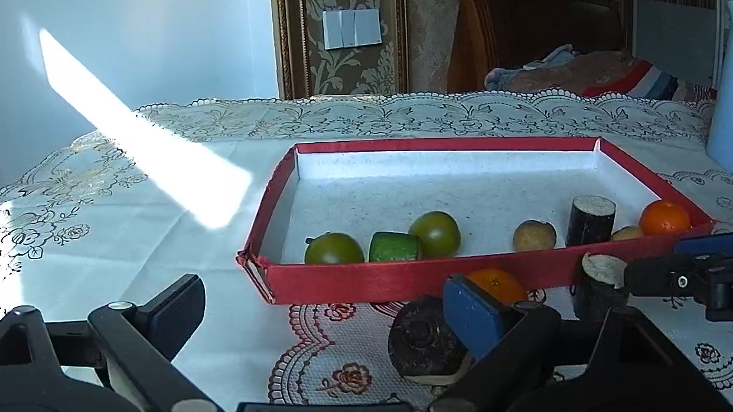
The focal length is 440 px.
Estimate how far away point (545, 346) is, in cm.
7.8
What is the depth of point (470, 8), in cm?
121.1
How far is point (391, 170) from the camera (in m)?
0.407
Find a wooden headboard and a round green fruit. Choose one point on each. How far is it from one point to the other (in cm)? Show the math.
Wooden headboard: pixel (518, 9), depth ≈ 136.5 cm
Round green fruit: pixel (334, 246), depth ≈ 25.0 cm
Offset across the image ≈ 91.4 cm
Depth offset = 136.5 − 25.0 = 111.5 cm
Distance = √(offset across the image² + depth offset²) = √(91.4² + 111.5²) = 144.2 cm
